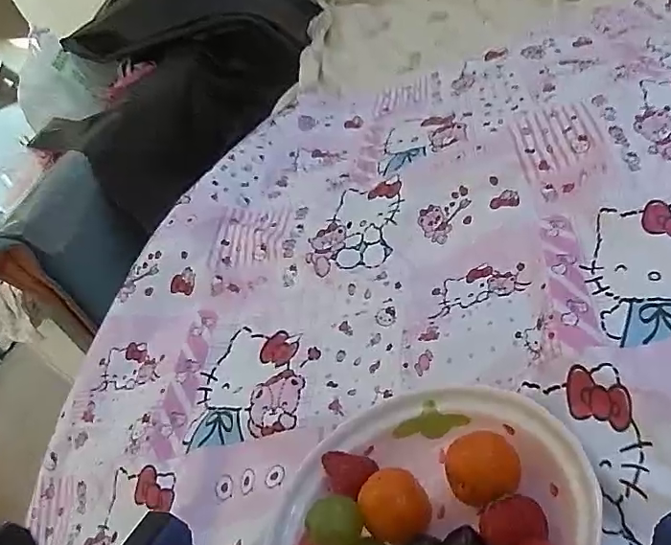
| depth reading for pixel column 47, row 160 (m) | 0.921 |
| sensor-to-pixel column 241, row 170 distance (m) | 0.720 |
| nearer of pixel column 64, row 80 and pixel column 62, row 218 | pixel column 62, row 218 |
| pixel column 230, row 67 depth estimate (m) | 1.166 |
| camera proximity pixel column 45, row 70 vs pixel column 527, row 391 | pixel column 527, row 391 |
